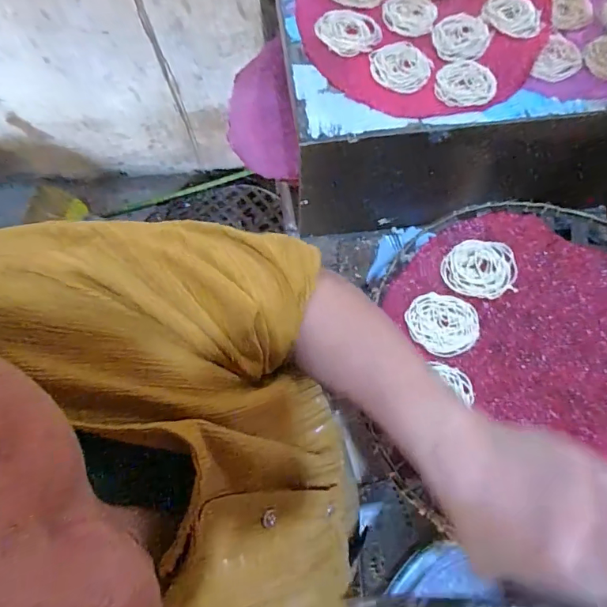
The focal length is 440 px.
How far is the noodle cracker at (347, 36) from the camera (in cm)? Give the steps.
Edges: (314, 32), (381, 32)
Real size ≈ 8.6 cm
Size in pixels = 381 − 314 = 67 px
Depth = focal length × real size / size in pixels = 440 × 8.6 / 67 = 56.5 cm
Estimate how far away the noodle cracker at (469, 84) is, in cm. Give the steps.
Edges: (434, 84), (497, 84)
Real size ≈ 7.6 cm
Size in pixels = 497 − 434 = 63 px
Depth = focal length × real size / size in pixels = 440 × 7.6 / 63 = 53.1 cm
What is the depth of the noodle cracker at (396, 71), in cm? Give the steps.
Edges: (369, 67), (432, 67)
Real size ≈ 7.7 cm
Size in pixels = 432 − 369 = 63 px
Depth = focal length × real size / size in pixels = 440 × 7.7 / 63 = 53.8 cm
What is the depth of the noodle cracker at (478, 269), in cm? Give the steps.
Edges: (439, 269), (517, 269)
Real size ≈ 8.6 cm
Size in pixels = 517 − 439 = 78 px
Depth = focal length × real size / size in pixels = 440 × 8.6 / 78 = 48.5 cm
